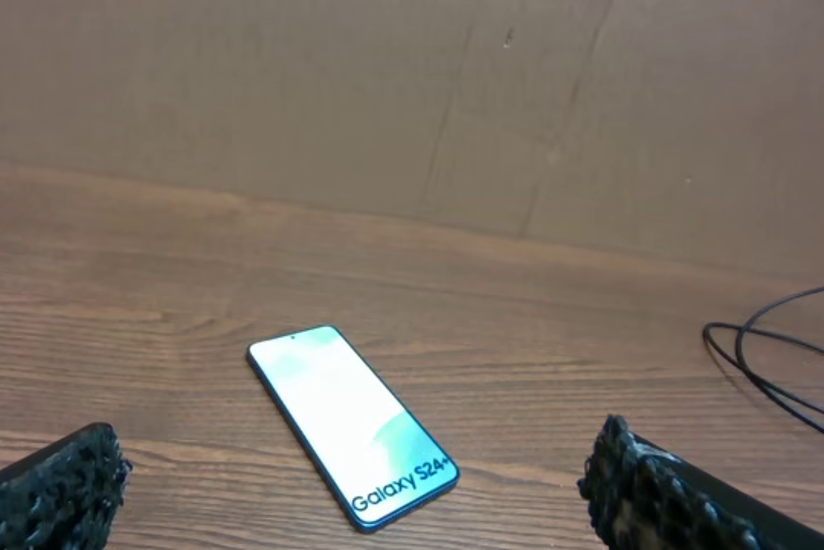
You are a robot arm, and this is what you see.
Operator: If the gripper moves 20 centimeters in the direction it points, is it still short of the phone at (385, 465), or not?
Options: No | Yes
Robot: No
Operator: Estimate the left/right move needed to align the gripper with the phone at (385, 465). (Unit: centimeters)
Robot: Right by 1.3 centimeters
